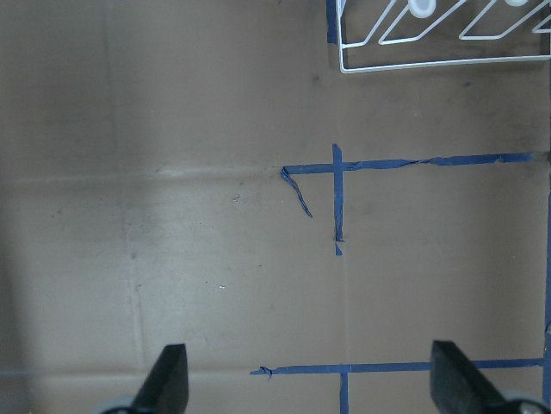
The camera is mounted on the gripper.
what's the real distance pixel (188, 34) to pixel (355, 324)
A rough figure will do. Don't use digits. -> thirty-eight centimetres
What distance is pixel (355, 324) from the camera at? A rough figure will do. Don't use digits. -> forty-seven centimetres
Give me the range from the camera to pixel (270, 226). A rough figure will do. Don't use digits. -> forty-six centimetres
